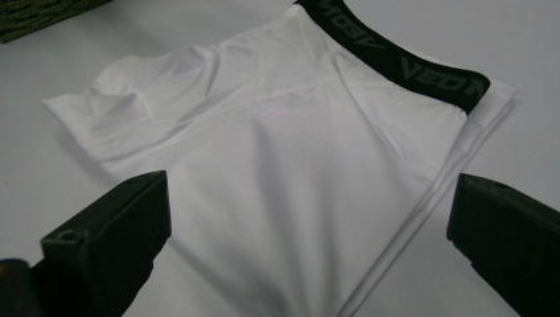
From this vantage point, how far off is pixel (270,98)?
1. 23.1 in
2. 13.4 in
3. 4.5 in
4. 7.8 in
4.
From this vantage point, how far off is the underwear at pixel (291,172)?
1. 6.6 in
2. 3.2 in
1.
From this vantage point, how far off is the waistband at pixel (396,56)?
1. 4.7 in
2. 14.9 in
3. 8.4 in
3.
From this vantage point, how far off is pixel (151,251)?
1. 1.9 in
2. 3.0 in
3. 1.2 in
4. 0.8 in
2.
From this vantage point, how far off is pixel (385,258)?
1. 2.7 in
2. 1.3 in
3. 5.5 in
3.
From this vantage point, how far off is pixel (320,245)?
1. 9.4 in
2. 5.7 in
2.
